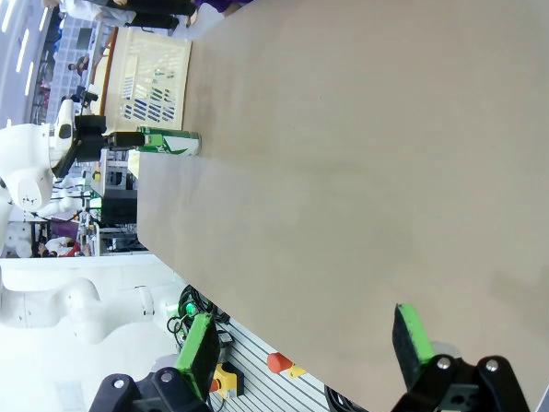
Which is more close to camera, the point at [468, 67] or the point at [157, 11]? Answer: That would be the point at [468, 67].
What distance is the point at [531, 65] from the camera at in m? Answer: 0.185m, roughly.
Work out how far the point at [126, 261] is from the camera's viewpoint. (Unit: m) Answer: About 1.680m.
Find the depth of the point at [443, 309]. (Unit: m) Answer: The depth is 0.255m.
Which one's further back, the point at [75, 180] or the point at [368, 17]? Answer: The point at [75, 180] is more distant.
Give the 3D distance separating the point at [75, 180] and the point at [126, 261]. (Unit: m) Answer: Around 1.875m.
